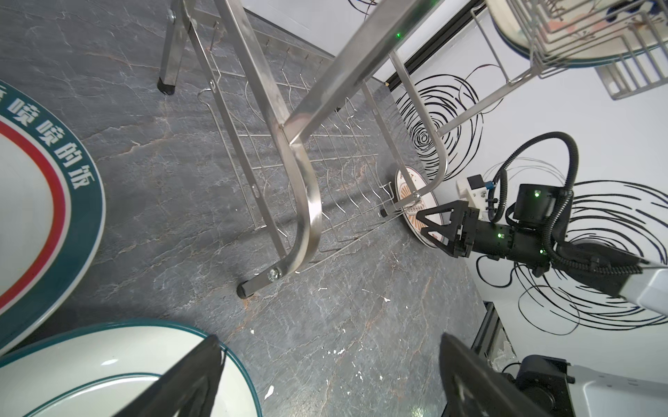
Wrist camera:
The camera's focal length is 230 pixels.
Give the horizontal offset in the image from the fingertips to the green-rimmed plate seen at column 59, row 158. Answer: Left 19.7 cm
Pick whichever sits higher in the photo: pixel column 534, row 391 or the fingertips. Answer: The fingertips
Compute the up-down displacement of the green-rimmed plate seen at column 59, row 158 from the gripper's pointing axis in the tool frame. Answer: Up 4.4 cm
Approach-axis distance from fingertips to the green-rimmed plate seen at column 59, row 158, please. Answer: Approx. 11.0 cm
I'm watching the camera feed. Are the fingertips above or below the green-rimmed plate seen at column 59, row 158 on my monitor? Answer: Below
